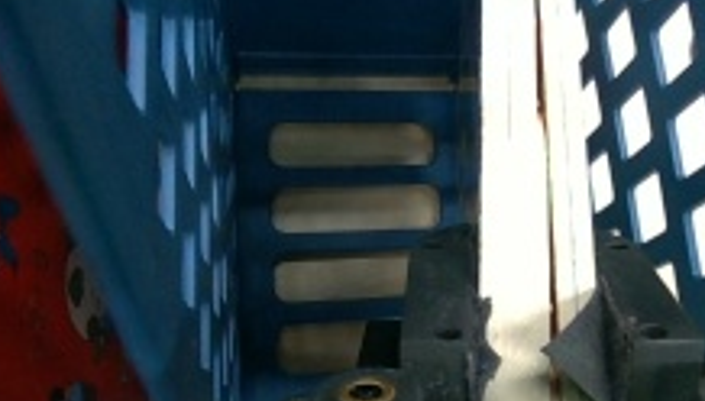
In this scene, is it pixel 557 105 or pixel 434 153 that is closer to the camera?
pixel 557 105

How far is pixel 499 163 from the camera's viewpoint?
9.7 cm

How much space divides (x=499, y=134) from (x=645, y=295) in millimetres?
31

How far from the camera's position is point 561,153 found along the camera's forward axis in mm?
98

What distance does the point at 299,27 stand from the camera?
0.243 m

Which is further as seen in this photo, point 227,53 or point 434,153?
point 434,153

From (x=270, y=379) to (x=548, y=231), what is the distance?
0.504ft

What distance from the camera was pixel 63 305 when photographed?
166mm

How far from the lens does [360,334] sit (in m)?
0.234

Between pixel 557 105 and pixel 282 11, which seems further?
pixel 282 11

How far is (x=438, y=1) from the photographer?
0.749 feet

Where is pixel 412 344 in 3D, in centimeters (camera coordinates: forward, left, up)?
(7.9, -0.7, -1.6)

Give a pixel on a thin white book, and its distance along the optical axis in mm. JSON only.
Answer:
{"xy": [519, 156], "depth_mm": 97}

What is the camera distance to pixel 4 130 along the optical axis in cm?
14.7

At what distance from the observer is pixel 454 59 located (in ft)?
0.856

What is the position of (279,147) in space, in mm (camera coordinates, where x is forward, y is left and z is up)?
(254, 24, 18)

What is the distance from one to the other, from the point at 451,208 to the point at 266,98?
0.248 ft

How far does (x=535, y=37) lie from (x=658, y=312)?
5.0 cm
